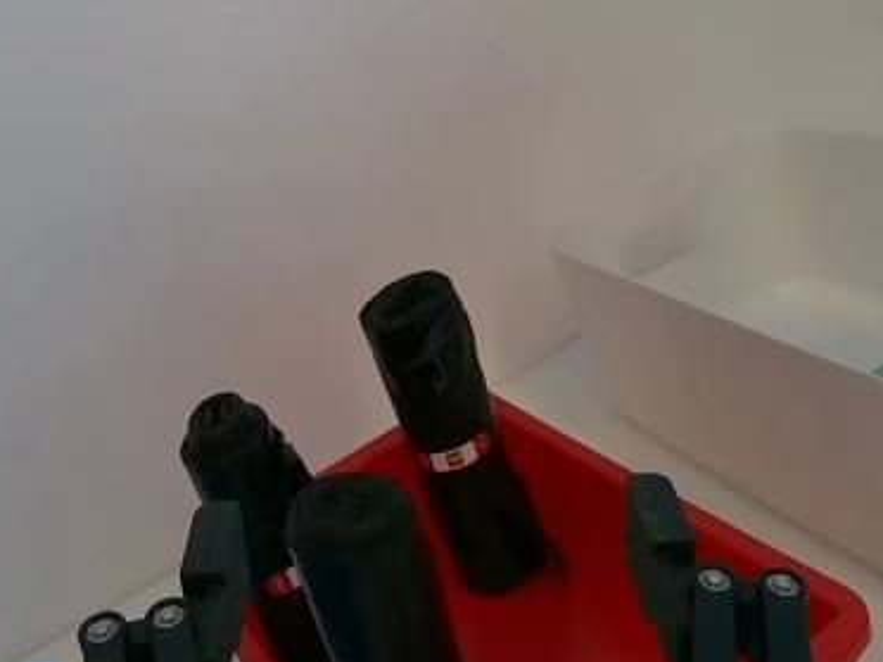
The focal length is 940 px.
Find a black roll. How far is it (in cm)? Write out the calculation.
Location: (380, 592)
Endpoints: (314, 619), (438, 578)
Span in the image = sqrt((438 - 314)^2 + (619 - 578)^2) = 131 px
Physical span: about 4.0 cm
Depth = focal length * physical span / span in the image = 940 * 4.0 / 131 = 28.7 cm
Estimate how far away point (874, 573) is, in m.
0.405
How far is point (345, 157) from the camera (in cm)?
55.0
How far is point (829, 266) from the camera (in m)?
0.594
